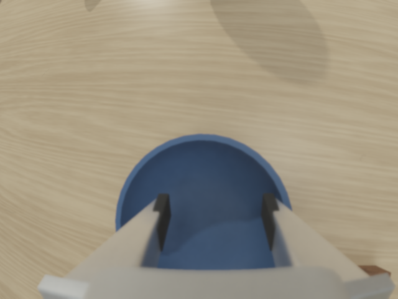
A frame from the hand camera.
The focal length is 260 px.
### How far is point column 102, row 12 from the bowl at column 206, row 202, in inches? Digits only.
6.9

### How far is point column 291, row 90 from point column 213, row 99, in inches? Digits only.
1.8

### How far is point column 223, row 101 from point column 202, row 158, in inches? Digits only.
1.5

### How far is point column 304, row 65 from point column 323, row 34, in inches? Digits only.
1.1

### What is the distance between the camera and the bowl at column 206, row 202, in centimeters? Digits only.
13.3

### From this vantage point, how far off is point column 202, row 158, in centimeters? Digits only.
13.1

